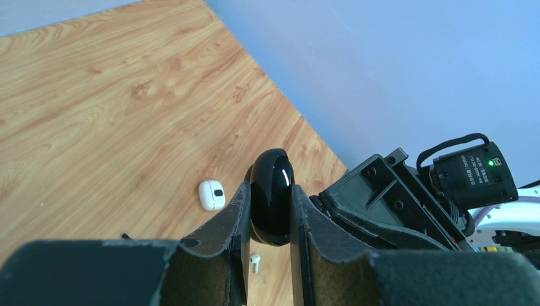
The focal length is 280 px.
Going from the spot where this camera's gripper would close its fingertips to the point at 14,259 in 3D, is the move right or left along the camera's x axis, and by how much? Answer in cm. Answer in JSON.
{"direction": "left", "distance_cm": 3.0}

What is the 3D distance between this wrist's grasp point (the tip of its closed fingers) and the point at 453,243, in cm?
13.7

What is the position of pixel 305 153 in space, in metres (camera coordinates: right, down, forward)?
(0.085, -0.005, 0.762)

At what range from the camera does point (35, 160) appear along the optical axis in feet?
1.121

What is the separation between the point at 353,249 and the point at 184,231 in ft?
1.350

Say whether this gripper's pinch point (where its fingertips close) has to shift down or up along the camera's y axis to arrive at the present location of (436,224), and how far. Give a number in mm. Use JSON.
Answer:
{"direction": "down", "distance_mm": 31}

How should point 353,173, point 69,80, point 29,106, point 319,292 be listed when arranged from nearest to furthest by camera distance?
point 319,292 < point 353,173 < point 29,106 < point 69,80

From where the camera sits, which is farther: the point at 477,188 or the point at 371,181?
the point at 477,188

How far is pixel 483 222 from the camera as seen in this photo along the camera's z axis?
0.332m

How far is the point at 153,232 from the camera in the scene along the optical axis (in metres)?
0.406

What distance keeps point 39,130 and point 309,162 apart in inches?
22.41

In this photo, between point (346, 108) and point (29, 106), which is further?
point (346, 108)

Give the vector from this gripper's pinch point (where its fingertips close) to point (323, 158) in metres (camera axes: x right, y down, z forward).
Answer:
(0.144, -0.009, 0.665)

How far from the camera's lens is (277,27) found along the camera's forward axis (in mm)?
740

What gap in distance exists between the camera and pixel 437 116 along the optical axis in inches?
28.98

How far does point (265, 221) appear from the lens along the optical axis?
13.7 cm

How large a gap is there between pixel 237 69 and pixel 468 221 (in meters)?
0.599

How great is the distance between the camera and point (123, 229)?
38.0cm

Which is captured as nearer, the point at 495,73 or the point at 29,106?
the point at 29,106

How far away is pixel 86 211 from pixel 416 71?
0.744 meters

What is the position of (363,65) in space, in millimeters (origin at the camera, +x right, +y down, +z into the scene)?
(233, -236, 724)

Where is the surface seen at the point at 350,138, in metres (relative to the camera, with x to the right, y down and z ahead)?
(0.238, -0.053, 0.867)

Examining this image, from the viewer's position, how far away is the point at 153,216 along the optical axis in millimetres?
414

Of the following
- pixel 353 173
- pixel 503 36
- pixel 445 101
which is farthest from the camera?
pixel 445 101

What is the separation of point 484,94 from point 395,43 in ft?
0.822

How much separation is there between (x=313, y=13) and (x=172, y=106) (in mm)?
428

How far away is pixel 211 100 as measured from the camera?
1.954 feet
